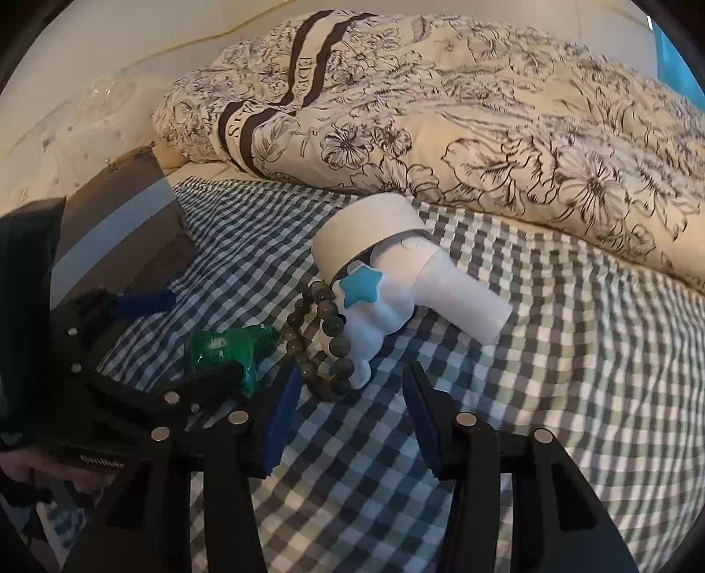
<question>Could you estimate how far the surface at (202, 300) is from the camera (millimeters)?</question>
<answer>223 mm, roughly.</answer>
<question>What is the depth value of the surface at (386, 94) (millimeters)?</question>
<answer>The camera is 360 mm from the surface at (386, 94).</answer>
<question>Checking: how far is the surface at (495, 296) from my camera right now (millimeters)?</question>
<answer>Depth: 149 mm.</answer>
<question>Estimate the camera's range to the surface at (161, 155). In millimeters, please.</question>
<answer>It's 608 mm away.</answer>
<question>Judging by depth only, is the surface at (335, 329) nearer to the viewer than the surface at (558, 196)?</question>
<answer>yes</answer>
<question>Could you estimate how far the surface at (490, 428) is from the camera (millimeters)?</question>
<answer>About 68 mm.</answer>
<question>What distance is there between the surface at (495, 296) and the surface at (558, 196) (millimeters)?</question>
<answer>approx 139 mm</answer>
